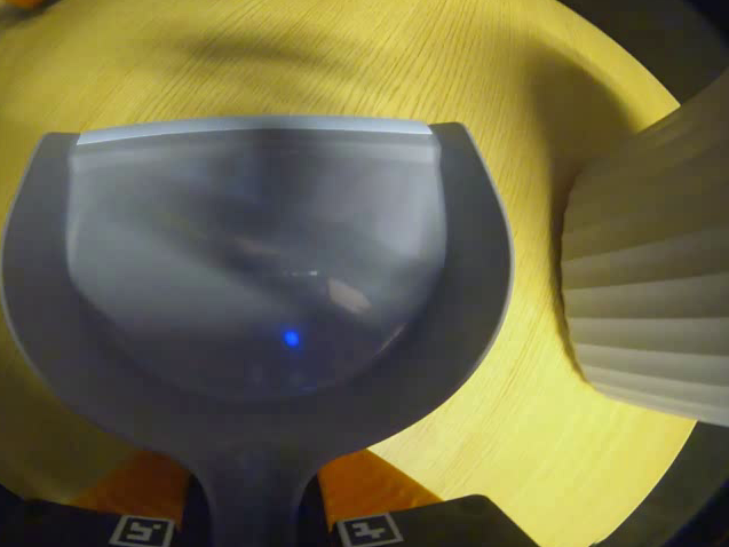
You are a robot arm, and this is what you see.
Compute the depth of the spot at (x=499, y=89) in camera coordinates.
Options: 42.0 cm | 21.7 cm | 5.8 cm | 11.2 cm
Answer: 21.7 cm
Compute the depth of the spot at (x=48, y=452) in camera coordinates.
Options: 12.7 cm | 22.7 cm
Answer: 12.7 cm
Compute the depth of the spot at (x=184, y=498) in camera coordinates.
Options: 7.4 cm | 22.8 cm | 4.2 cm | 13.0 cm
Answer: 7.4 cm
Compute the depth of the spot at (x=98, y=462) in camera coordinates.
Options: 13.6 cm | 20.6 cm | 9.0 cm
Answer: 13.6 cm
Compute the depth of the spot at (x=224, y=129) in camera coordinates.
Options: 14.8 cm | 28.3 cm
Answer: 14.8 cm
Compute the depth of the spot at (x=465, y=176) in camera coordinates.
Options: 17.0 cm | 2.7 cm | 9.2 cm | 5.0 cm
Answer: 17.0 cm
